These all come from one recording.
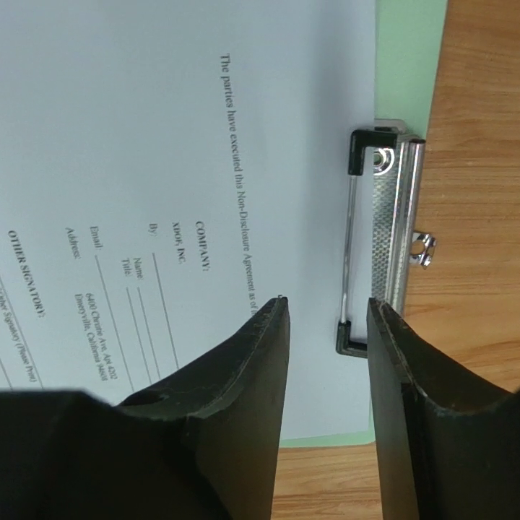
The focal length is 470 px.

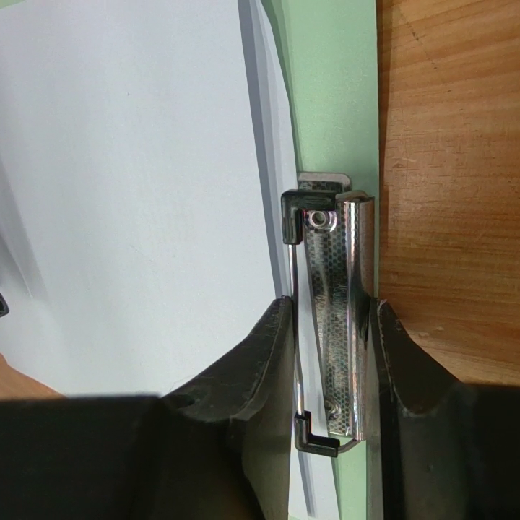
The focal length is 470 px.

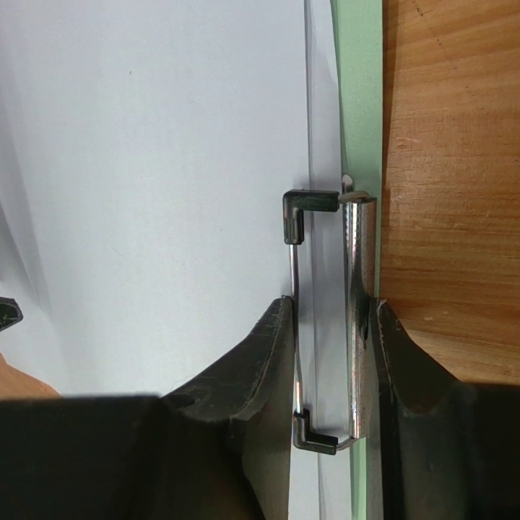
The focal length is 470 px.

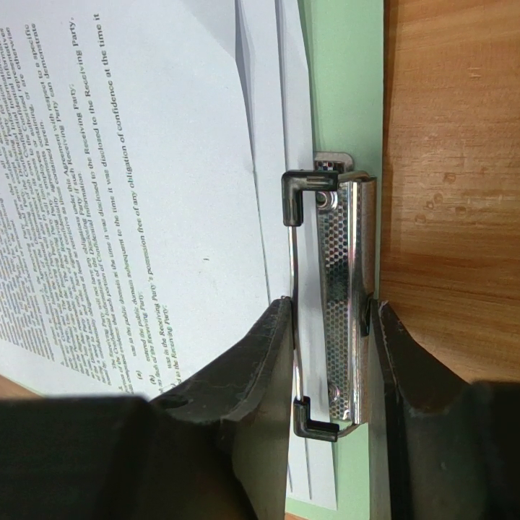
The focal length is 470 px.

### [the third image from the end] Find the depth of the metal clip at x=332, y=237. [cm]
13.9 centimeters.

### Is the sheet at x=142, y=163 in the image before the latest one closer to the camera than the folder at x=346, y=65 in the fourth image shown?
No.

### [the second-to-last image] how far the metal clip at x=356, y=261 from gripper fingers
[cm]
2.1 centimeters.

